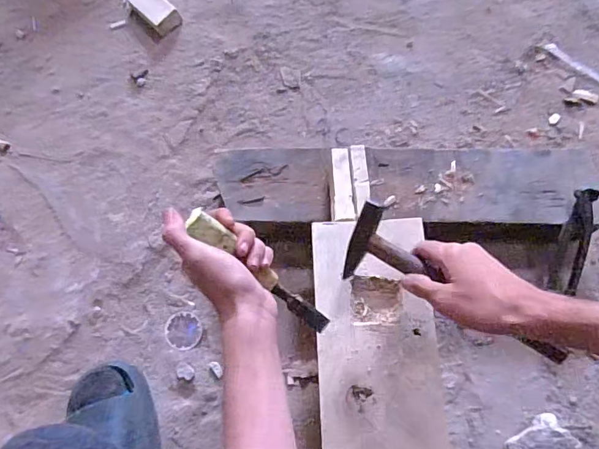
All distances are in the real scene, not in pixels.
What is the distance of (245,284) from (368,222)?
15.0 cm

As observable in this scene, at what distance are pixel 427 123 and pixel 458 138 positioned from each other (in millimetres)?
56

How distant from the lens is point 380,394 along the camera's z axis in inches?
20.13

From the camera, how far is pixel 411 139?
0.755 meters

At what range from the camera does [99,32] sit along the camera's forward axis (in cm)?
82.2

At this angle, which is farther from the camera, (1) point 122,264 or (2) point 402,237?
(1) point 122,264

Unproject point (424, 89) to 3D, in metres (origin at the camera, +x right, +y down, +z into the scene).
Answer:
(0.209, -0.227, 0.784)

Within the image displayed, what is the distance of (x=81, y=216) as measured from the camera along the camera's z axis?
70.2 cm

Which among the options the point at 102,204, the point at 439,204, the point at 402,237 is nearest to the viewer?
the point at 402,237

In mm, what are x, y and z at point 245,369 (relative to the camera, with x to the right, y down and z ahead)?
(-42, 115, 369)

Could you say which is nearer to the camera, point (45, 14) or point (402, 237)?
point (402, 237)

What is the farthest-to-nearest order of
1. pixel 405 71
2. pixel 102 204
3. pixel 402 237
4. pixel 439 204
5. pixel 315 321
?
1. pixel 405 71
2. pixel 102 204
3. pixel 439 204
4. pixel 402 237
5. pixel 315 321

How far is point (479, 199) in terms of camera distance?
64.0 centimetres

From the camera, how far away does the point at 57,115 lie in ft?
2.518

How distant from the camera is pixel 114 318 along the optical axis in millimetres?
682

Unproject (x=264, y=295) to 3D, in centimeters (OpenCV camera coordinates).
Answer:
(-3.1, 6.3, 41.3)

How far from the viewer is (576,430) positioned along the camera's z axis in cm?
60.6

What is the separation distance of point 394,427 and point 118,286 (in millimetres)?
434

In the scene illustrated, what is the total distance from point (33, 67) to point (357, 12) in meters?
0.570

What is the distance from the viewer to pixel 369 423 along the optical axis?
0.504 meters

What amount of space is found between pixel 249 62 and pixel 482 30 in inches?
16.05

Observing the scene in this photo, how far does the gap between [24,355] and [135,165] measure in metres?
0.315

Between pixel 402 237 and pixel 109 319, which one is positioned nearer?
pixel 402 237
